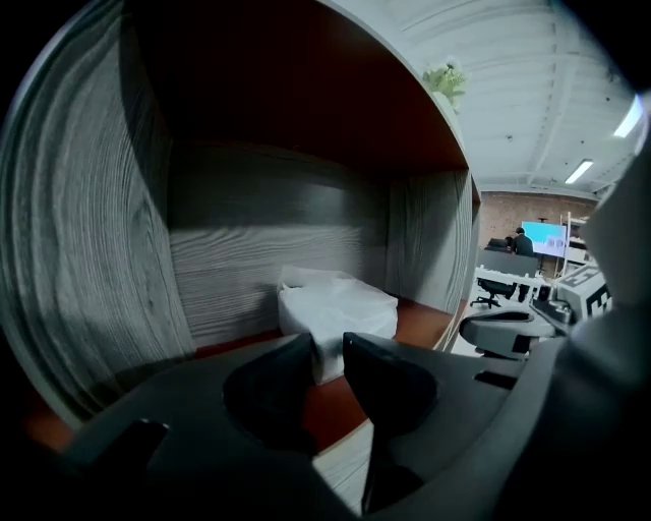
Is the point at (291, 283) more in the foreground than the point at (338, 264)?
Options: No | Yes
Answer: Yes
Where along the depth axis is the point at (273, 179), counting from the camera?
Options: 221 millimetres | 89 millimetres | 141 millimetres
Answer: 141 millimetres
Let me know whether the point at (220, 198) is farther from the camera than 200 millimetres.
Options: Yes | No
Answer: No
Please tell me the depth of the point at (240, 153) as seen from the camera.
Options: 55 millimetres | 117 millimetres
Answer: 117 millimetres
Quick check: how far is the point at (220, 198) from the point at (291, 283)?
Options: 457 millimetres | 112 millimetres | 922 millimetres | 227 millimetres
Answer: 112 millimetres
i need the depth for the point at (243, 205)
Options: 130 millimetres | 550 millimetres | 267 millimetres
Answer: 130 millimetres
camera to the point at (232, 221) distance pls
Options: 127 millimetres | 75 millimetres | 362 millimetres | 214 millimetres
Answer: 127 millimetres
